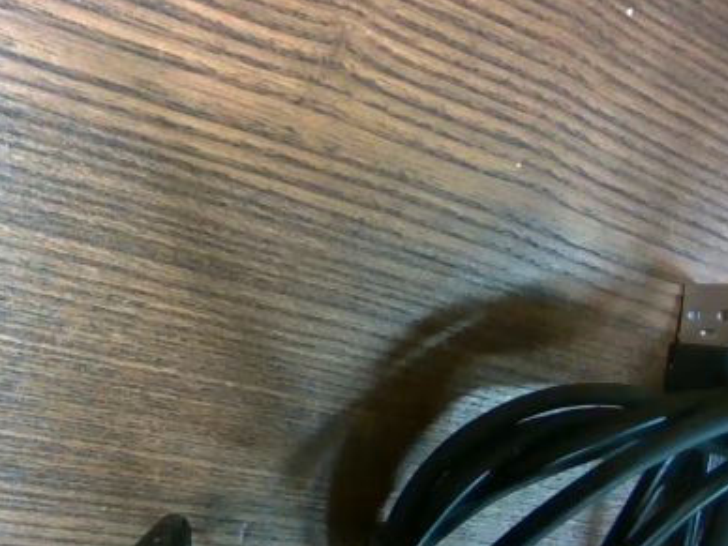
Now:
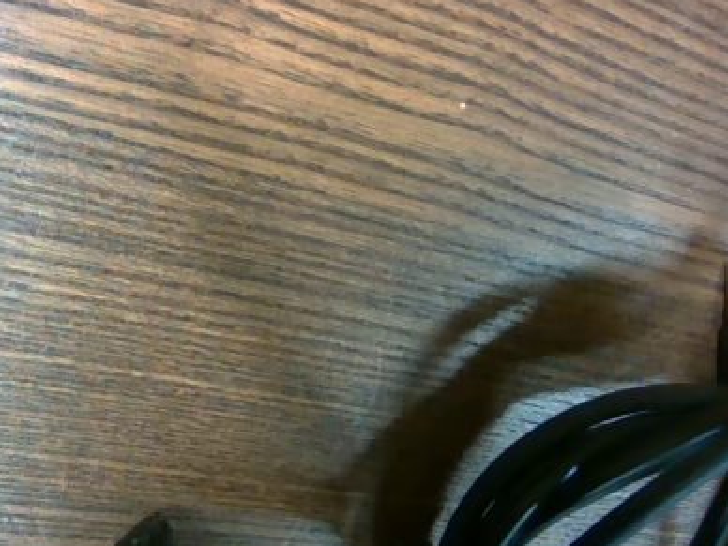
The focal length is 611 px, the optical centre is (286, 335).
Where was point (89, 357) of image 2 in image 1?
[85, 346]
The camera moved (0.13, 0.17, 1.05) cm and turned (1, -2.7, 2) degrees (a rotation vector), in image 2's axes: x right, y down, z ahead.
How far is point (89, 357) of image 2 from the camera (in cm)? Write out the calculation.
Match in image 1: (85, 346)
Lens distortion: small
Without the rotation = (85, 346) rotated by (-1, 2.7, -2) degrees = (117, 363)
Shift in x = 117 - 89 = 28 px
Pixels from centre = 117 - 286 = -169 px
Depth = (focal length * move right - pixels from centre * move ahead) / shift = (611 * 0.13 - (-169) * 1.05) / 28 = (79.43 - (-177.45)) / 28 = 256.88 / 28 = 9.2 cm
